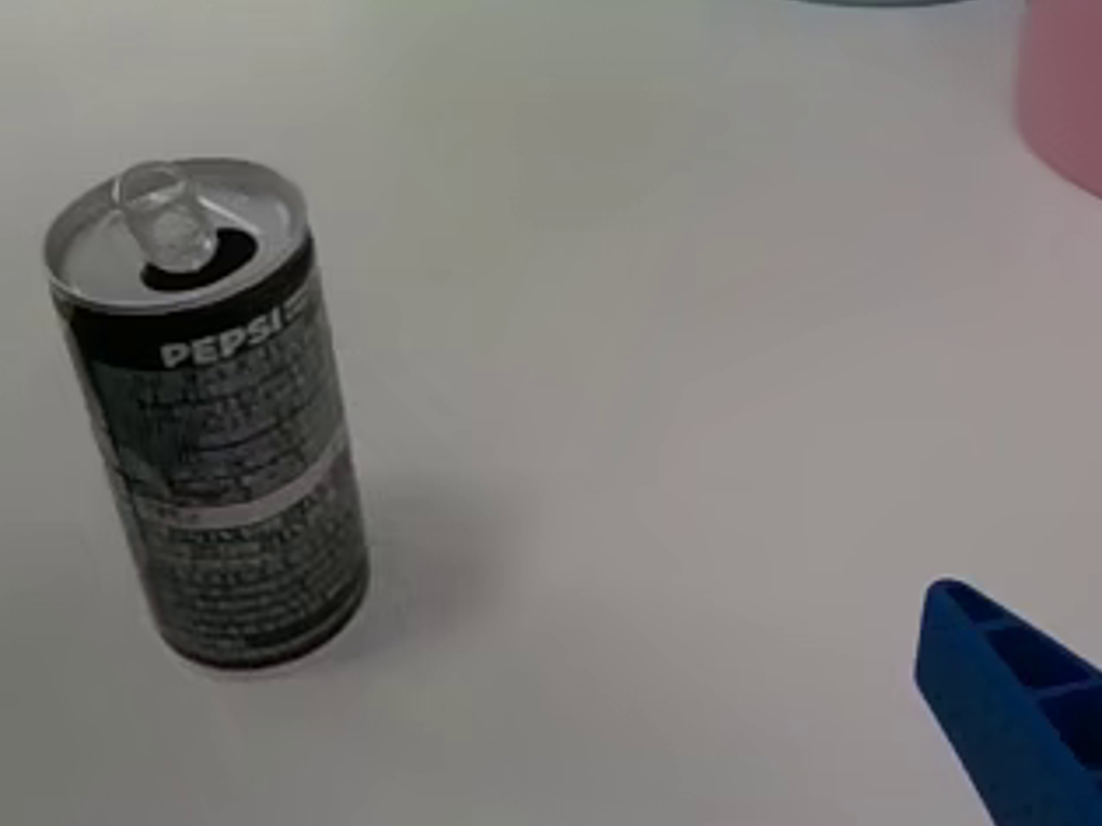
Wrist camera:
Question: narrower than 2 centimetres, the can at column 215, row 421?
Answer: no

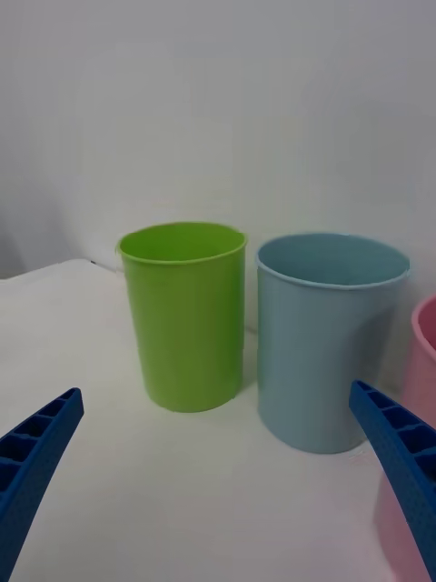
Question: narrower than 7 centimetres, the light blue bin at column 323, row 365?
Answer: no

